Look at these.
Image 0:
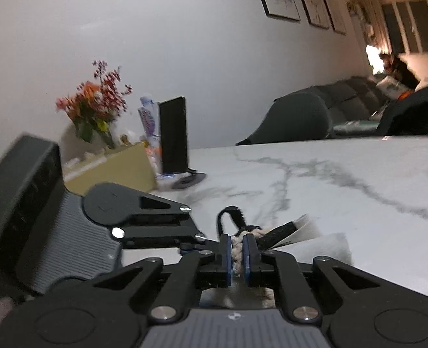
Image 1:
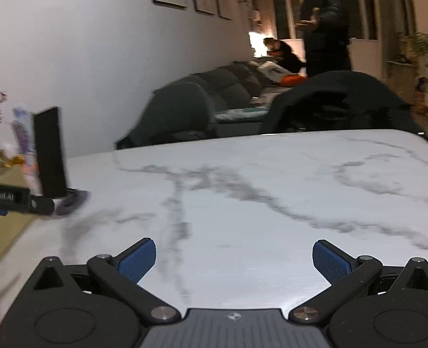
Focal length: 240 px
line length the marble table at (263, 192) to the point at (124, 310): 0.293 m
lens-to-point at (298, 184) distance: 0.329 m
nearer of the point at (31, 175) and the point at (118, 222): the point at (118, 222)
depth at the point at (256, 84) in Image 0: 1.397 m
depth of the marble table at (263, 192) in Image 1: 0.332 m
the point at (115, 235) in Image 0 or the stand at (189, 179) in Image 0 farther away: the stand at (189, 179) in Image 0
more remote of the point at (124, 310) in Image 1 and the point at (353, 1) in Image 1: the point at (353, 1) in Image 1
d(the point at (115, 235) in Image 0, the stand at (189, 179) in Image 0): 0.416 m
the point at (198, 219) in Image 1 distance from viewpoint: 0.309 m
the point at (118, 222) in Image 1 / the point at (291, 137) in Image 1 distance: 0.375 m
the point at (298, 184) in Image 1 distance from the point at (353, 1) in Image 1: 4.889 m
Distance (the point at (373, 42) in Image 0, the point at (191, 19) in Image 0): 3.832 m
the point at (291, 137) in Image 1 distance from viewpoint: 0.490 m
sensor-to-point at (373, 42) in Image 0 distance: 3.088 m
